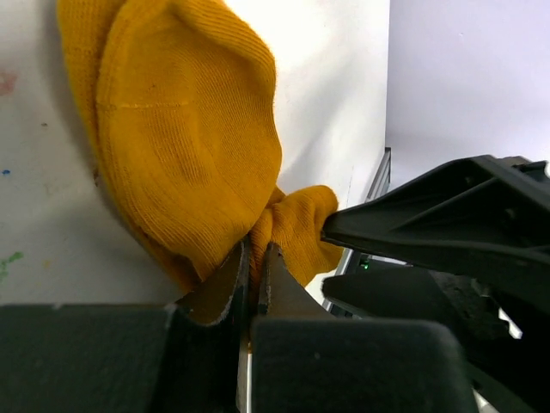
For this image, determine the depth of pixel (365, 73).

From where the picture was taken, pixel (365, 73) is about 14.3 inches away.

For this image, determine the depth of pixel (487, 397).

From where the picture was taken, pixel (487, 397) is about 5.5 inches away.

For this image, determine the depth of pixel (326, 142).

From where the picture was taken, pixel (326, 142) is about 10.6 inches away.

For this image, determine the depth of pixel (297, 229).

From where the picture was taken, pixel (297, 229) is about 6.1 inches away.

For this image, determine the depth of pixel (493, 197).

From where the picture was taken, pixel (493, 197) is about 5.5 inches away.

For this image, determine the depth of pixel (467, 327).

From where the picture was taken, pixel (467, 327) is about 5.9 inches away.

